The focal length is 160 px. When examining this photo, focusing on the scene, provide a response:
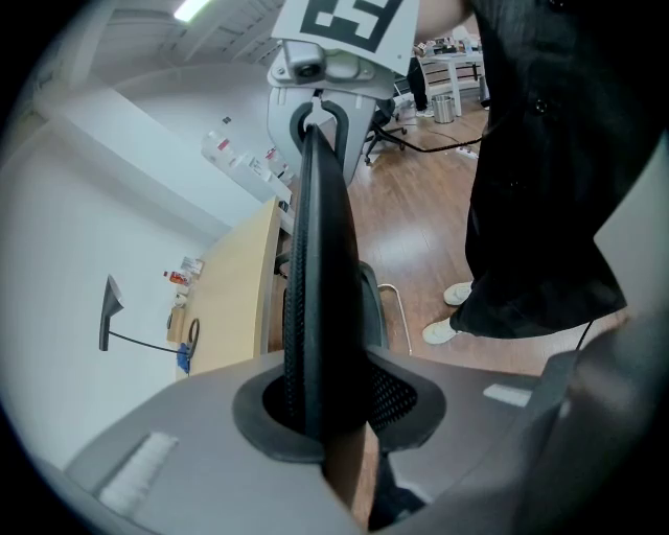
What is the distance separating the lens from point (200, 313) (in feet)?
2.186

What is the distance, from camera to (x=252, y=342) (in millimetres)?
384

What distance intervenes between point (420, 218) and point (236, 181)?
206.4 centimetres

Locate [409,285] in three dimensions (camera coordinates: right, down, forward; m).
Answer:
(0.489, 0.135, 0.969)

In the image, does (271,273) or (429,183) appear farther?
(429,183)

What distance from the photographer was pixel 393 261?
3.555ft

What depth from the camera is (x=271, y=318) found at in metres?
1.507

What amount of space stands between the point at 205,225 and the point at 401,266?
166.7cm

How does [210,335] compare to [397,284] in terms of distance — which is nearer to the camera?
[210,335]

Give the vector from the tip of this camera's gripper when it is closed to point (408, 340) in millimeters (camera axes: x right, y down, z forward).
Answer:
(437, 401, 739)

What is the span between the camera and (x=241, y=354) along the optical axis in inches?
15.33

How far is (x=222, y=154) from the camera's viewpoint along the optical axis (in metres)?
1.362

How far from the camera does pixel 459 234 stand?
0.905 m

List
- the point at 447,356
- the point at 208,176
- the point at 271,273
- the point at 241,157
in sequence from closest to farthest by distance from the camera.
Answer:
the point at 271,273
the point at 447,356
the point at 208,176
the point at 241,157

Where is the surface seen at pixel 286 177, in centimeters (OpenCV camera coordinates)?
(-81.1, -150.6, 241.8)

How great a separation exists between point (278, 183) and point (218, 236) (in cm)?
119.2

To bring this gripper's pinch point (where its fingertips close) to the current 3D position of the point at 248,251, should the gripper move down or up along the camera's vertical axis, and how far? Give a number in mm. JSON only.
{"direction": "up", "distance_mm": 109}

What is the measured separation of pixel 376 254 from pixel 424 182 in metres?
0.808

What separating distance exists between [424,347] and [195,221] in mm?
1975

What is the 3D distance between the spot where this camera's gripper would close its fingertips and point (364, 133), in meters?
0.174

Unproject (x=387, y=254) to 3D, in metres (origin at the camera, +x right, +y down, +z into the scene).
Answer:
(0.389, -0.080, 1.127)

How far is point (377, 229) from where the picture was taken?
125.0cm

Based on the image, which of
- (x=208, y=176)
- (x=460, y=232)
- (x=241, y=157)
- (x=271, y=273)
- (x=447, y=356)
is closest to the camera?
(x=271, y=273)

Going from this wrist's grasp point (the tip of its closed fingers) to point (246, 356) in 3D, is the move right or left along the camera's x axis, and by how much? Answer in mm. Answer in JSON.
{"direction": "left", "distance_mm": 259}

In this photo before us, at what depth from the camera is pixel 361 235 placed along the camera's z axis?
1.310 metres

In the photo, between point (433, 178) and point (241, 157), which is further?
point (241, 157)

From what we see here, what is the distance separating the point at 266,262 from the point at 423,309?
904mm
